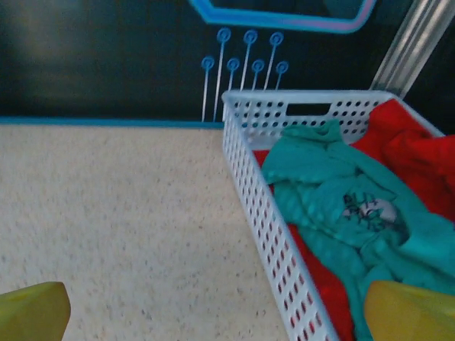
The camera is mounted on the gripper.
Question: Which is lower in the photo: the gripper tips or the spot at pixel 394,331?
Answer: In the photo, the spot at pixel 394,331 appears lower than the gripper tips.

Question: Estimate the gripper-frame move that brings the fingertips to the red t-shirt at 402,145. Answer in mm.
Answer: The hand-frame displacement from the fingertips to the red t-shirt at 402,145 is 223 millimetres to the right, 39 millimetres down and 269 millimetres forward.

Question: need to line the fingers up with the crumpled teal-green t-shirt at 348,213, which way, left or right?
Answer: The answer is right.

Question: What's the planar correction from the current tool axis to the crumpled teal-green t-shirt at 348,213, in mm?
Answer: It's 132 millimetres to the right and 82 millimetres down.

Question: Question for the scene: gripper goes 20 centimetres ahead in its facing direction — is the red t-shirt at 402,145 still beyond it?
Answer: yes

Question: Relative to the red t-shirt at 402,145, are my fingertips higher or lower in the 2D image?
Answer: The fingertips are lower in the 2D image.

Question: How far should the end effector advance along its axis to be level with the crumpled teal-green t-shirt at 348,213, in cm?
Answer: 18.3 centimetres in the pointing direction.

